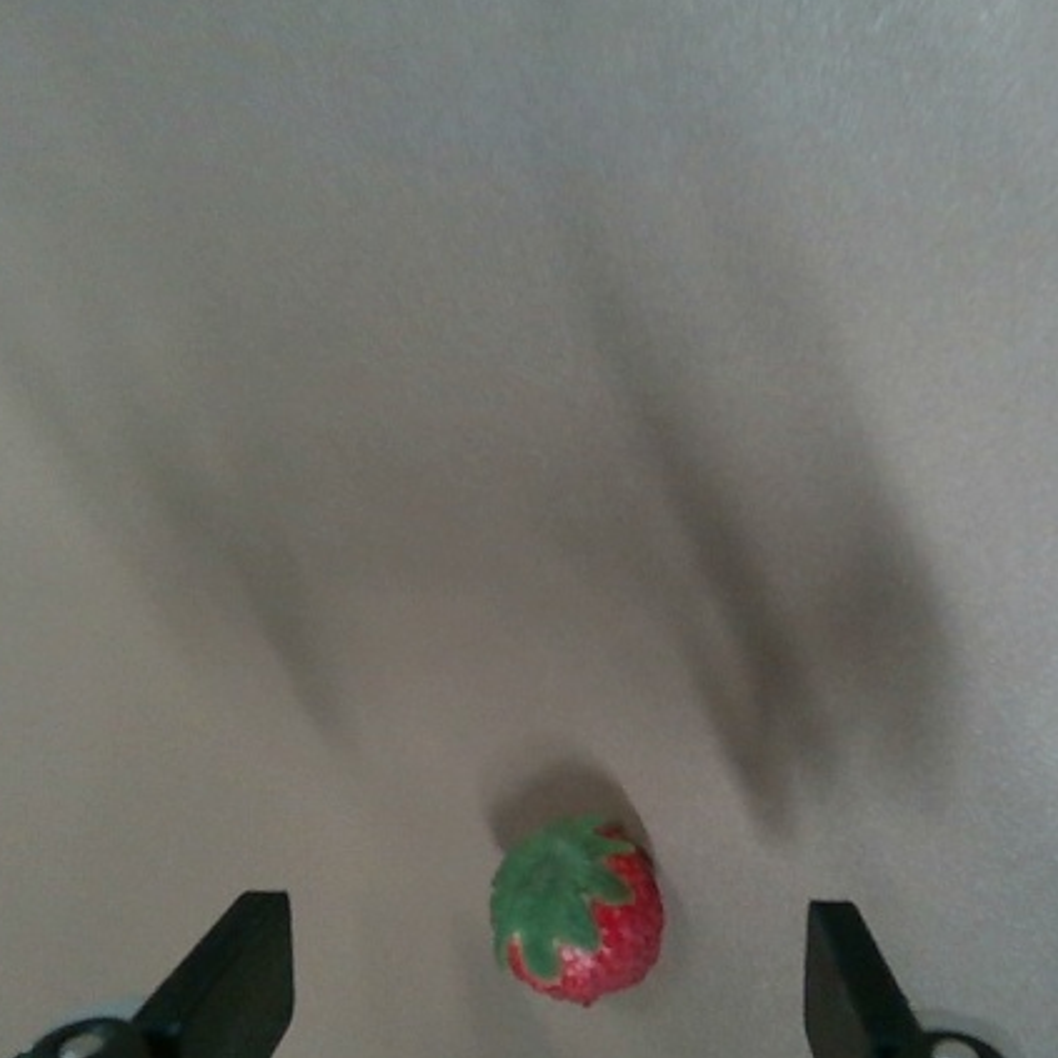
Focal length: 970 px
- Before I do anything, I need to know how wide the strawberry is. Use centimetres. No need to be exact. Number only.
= 3
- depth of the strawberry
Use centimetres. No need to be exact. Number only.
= 17
